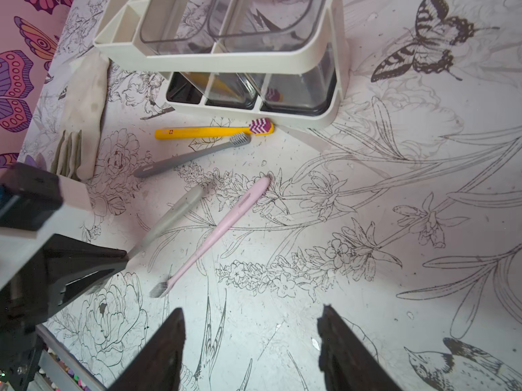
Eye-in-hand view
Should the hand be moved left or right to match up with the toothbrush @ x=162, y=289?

left

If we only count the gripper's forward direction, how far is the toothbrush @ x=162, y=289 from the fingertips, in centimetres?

13.1

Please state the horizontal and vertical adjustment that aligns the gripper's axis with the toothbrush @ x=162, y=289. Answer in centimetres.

left: 10.9, down: 13.0

